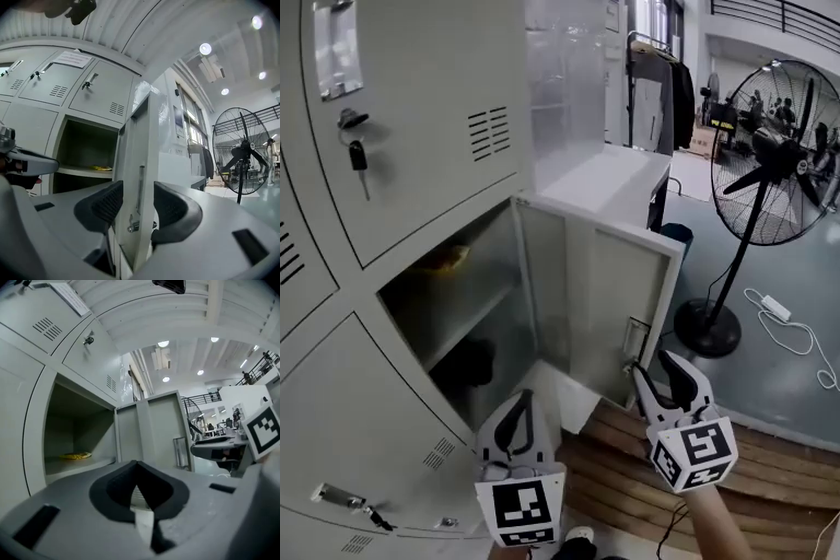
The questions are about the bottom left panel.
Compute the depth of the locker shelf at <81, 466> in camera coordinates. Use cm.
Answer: Roughly 18.7 centimeters
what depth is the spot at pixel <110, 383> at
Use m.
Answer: Roughly 0.317 meters
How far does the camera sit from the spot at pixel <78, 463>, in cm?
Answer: Roughly 22.4 centimeters
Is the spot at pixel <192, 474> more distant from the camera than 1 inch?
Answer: Yes
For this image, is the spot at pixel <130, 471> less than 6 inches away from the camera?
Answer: Yes
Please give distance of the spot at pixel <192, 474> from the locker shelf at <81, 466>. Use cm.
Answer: Roughly 26.5 centimeters
